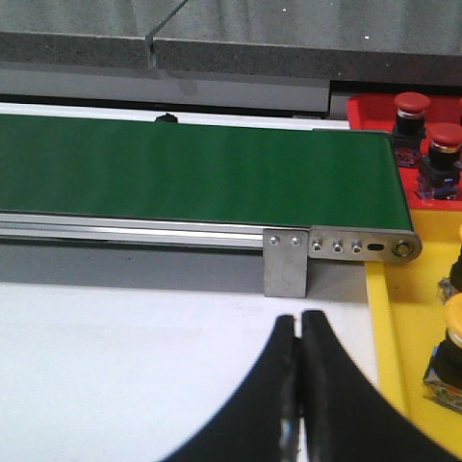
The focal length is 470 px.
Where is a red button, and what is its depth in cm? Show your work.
Location: (411, 101)
Endpoints: (394, 98), (428, 105)
Span in pixels = sqrt((428 - 394)^2 + (105 - 98)^2) = 35 px
Actual span ≈ 3.6 cm
Depth = focal length * actual span / span in pixels = 470 * 3.6 / 35 = 48.3 cm
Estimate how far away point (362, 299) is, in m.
0.376
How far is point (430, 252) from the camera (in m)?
0.421
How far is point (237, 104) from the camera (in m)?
0.638
